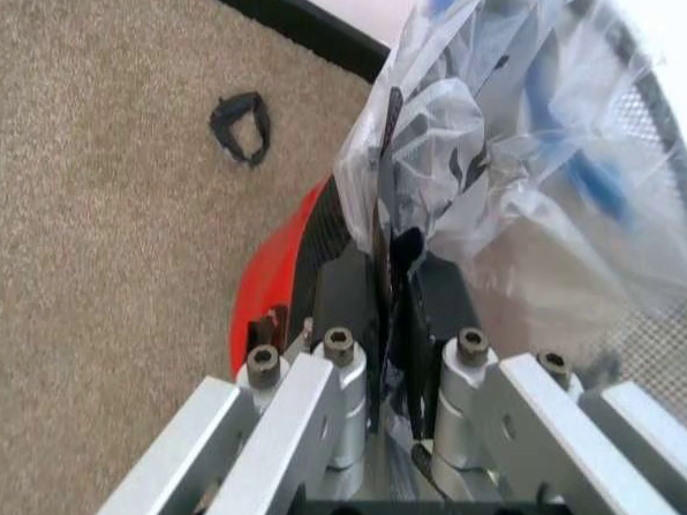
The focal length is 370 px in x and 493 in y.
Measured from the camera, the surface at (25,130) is 33 centimeters away.
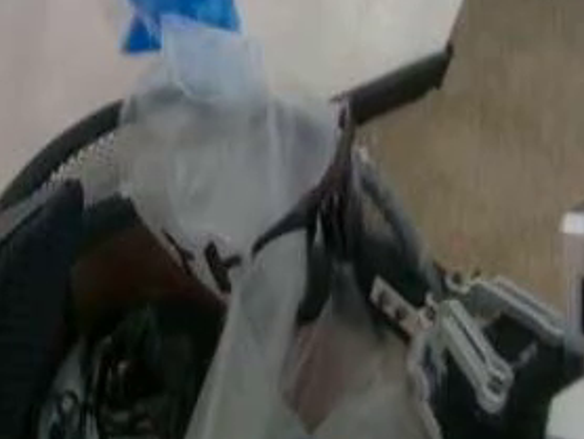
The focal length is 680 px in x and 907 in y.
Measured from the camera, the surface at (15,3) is 48 centimeters away.
